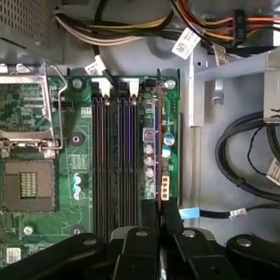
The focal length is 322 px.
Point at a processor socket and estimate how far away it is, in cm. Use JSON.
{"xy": [32, 184], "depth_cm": 25.3}
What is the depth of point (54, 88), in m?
0.243
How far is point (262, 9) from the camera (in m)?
0.227
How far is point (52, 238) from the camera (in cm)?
25.7
